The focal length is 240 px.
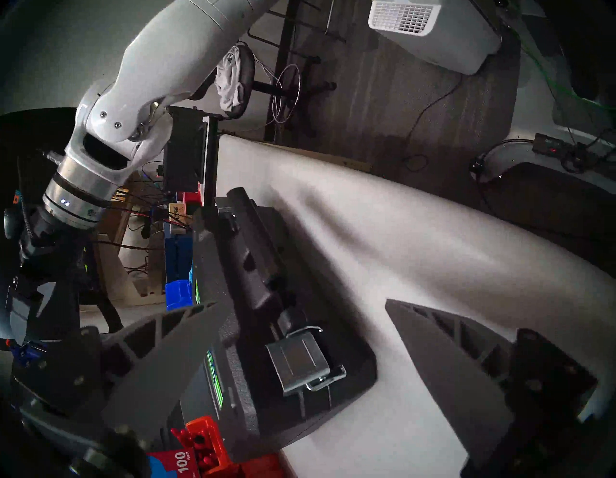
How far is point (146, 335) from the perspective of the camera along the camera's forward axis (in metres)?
0.073

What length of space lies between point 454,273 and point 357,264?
82mm

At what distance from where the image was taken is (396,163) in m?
1.177

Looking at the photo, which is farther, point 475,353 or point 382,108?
point 382,108

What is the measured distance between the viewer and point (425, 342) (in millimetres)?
80

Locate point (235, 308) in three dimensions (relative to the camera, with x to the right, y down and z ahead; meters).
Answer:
(-0.056, 0.054, 0.179)

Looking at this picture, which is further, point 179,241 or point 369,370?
point 179,241

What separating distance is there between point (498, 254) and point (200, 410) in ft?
2.231

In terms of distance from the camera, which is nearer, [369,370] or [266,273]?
[266,273]

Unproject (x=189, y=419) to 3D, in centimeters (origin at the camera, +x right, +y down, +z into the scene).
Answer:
(-28.1, 42.8, 48.4)

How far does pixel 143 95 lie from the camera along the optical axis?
201 mm

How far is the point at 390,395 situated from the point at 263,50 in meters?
2.737

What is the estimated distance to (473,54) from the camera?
0.692 meters

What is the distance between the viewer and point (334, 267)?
0.230m

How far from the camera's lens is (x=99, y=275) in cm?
78.7

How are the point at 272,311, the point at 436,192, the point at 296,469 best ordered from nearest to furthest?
the point at 272,311, the point at 296,469, the point at 436,192

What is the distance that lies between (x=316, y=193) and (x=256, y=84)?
176.7 centimetres

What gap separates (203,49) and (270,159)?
6.74 inches

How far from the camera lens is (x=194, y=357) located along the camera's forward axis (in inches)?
3.23

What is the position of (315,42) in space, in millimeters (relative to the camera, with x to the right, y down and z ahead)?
(63, -1631, 1729)

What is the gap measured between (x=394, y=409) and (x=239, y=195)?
22.8cm

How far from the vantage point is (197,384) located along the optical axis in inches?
22.61

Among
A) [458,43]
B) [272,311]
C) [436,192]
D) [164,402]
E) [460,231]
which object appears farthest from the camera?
[436,192]
